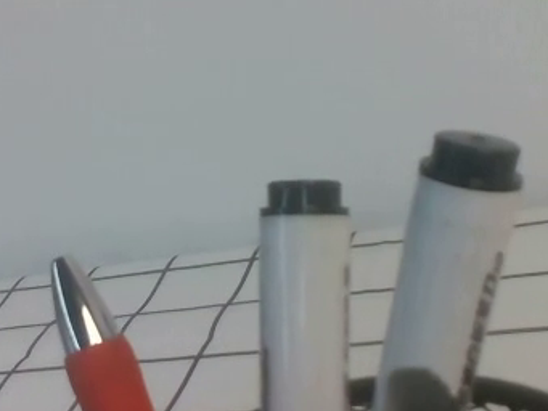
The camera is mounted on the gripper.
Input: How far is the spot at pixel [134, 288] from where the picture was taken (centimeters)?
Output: about 47.9 centimeters
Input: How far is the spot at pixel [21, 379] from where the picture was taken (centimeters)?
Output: about 42.6 centimeters
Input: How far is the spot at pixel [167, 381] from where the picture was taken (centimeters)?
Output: about 39.5 centimeters
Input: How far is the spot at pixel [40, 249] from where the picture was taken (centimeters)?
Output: about 52.1 centimeters
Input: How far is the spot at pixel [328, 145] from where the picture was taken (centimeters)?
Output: about 45.4 centimeters
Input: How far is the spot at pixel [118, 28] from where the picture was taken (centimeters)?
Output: about 44.8 centimeters
